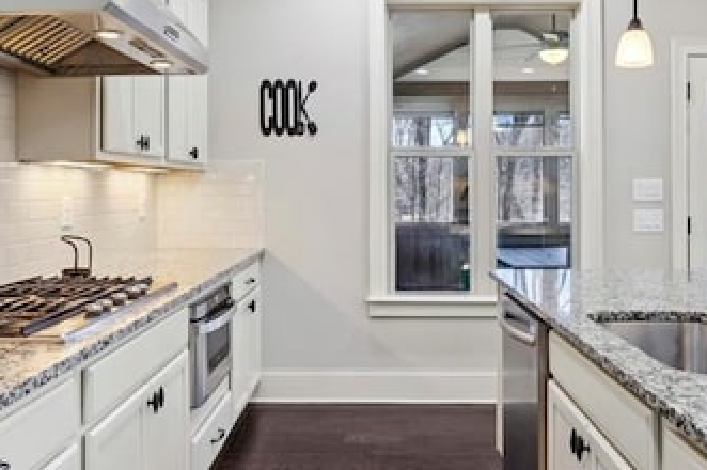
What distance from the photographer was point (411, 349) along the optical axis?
4261 mm

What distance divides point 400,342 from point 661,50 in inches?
92.1

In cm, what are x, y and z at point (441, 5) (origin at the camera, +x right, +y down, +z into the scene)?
(53, -140, 416)

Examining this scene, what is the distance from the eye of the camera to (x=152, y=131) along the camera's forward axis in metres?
3.10

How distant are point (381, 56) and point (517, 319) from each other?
2.13 m

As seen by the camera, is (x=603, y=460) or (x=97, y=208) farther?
(x=97, y=208)

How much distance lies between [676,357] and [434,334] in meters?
2.18

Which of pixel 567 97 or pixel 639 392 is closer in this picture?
pixel 639 392

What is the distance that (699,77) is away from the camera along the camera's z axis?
4.12 meters

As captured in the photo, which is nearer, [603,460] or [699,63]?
[603,460]

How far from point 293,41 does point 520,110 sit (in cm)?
146

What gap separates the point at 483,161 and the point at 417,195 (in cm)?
46

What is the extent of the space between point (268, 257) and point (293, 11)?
1.48 meters

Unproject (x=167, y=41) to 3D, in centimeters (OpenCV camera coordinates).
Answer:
(-56, -59, 208)

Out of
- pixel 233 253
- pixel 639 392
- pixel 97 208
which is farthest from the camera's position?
pixel 233 253

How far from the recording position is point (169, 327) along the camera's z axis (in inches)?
93.1

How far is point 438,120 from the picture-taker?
432 centimetres

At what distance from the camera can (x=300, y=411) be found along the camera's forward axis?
408 cm

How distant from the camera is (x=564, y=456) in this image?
2027 millimetres

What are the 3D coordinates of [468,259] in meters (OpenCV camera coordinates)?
(0.71, 0.14, 4.36)

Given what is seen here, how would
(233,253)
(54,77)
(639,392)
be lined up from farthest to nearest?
(233,253), (54,77), (639,392)

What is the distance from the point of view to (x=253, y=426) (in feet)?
12.6

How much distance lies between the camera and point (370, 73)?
4101mm
